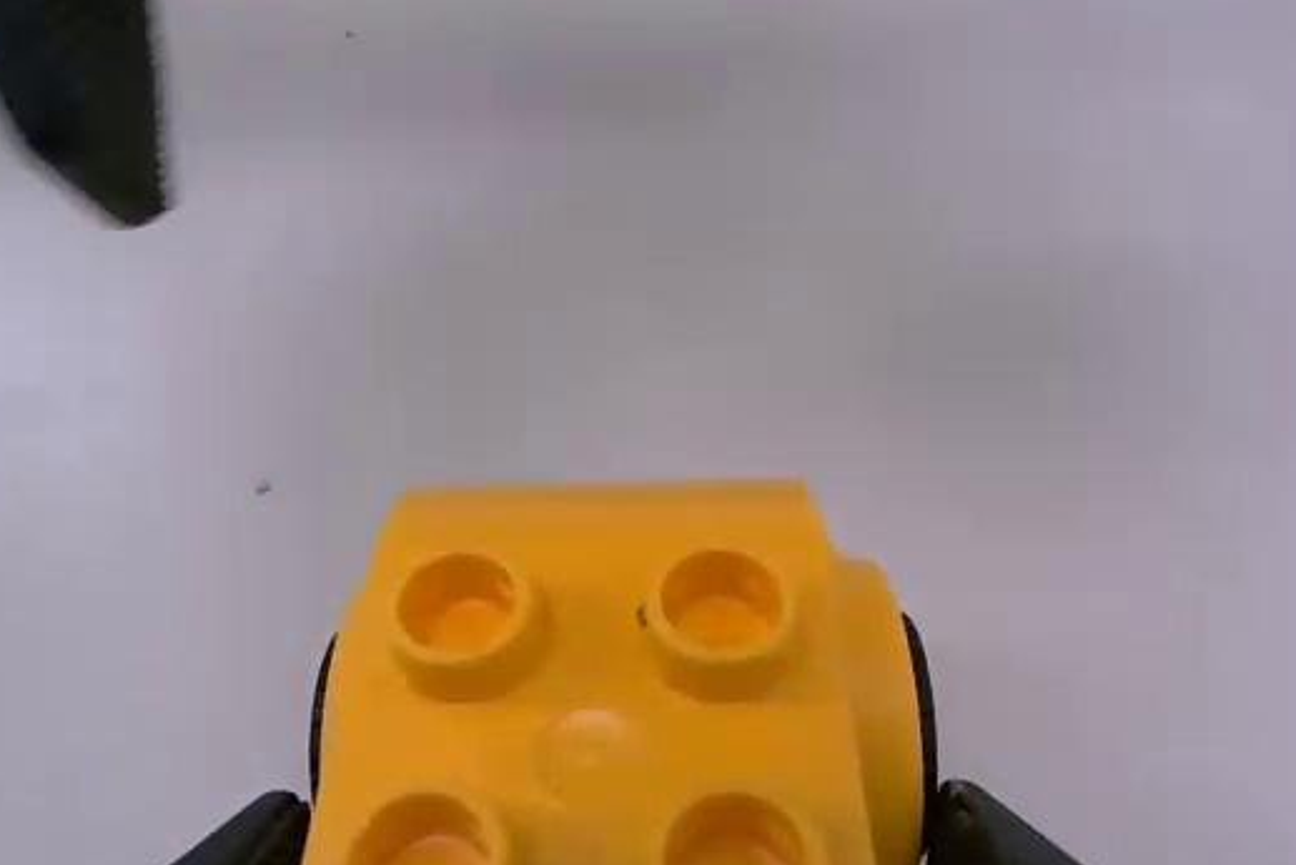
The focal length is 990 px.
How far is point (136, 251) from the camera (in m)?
0.214
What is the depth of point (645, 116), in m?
0.236
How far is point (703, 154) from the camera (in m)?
0.223
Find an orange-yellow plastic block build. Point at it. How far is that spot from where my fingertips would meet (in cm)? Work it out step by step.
Where the fingertips would meet: at (616, 843), depth ≈ 9.5 cm
Orange-yellow plastic block build: at (615, 841), depth ≈ 6.6 cm
Ahead = object depth - fingertip depth = 6.6 - 9.5 = -2.9 cm
Right of the fingertips ≈ 0.0 cm
Down from the fingertips ≈ -1.1 cm
Straight-line distance = sqrt(ahead^2 + right^2 + down^2) = sqrt((-2.9)^2 + 0.0^2 + (-1.1)^2) = 3.1 cm
